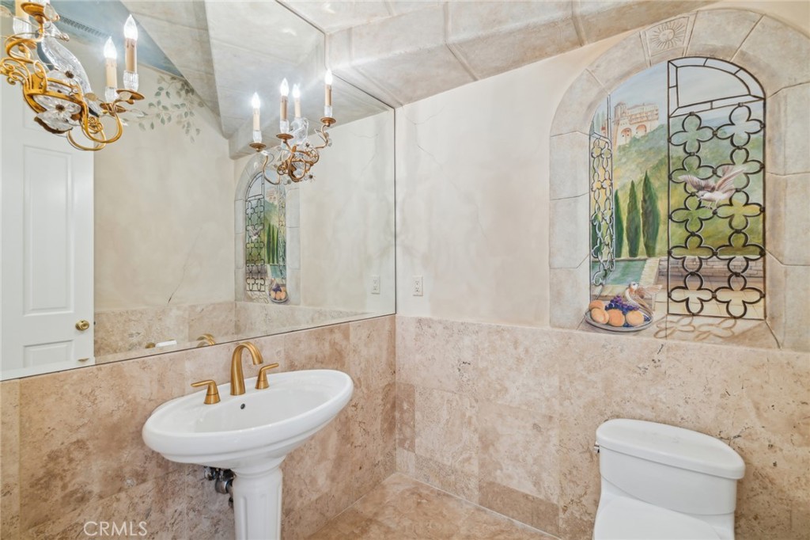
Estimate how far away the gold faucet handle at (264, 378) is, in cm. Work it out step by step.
Edges: (271, 363), (258, 389)
Physical size: about 11.7 cm
Size in pixels = sqrt((271 - 258)^2 + (389 - 363)^2) = 29 px
Focal length: about 360 px
Depth = focal length * physical size / size in pixels = 360 * 11.7 / 29 = 145.2 cm
